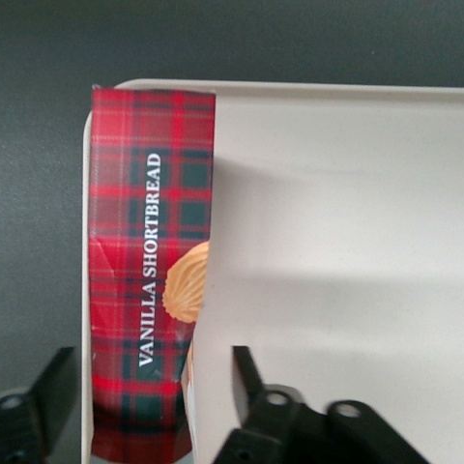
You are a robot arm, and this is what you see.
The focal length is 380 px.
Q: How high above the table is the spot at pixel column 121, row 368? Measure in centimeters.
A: 10.5
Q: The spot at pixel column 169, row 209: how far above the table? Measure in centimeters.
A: 10.4
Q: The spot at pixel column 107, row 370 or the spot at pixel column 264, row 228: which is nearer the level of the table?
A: spot at pixel column 264, row 228
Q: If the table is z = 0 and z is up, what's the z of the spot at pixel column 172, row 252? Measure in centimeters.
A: 10.4
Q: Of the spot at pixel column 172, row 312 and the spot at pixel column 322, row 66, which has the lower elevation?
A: spot at pixel column 322, row 66
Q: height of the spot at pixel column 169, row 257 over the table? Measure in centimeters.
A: 10.4
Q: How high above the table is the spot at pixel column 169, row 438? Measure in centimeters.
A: 10.4
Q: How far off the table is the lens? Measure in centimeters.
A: 22.3
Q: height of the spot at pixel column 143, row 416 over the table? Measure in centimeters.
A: 10.5
